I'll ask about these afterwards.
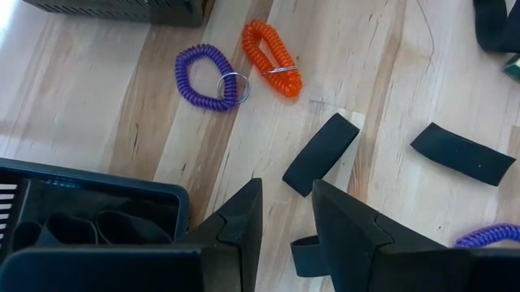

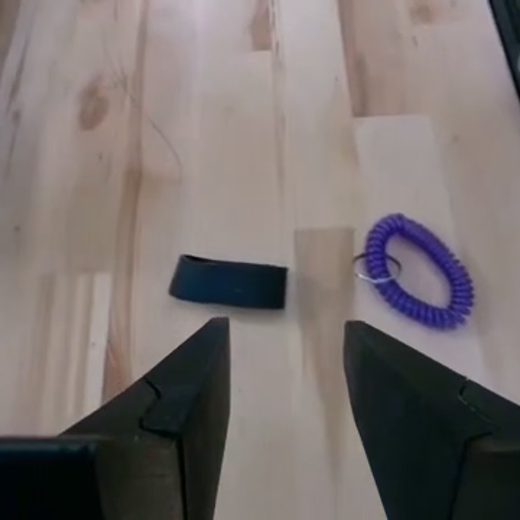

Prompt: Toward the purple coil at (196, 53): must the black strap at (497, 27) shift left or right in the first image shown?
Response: left

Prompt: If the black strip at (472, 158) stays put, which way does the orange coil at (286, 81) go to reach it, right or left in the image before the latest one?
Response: right

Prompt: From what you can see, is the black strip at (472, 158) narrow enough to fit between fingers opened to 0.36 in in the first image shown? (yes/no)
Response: no

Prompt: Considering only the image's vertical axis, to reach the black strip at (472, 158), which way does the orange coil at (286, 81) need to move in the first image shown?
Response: down

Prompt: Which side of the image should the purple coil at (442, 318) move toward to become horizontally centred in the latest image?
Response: left

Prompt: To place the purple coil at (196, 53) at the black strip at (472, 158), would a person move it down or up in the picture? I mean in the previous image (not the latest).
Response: down

